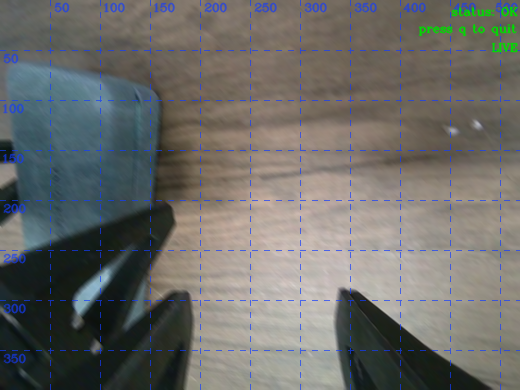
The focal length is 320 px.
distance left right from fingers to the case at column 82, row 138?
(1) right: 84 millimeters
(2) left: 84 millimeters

(2) left: 84 millimeters

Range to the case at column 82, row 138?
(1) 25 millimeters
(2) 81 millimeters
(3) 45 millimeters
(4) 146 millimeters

(4) 146 millimeters

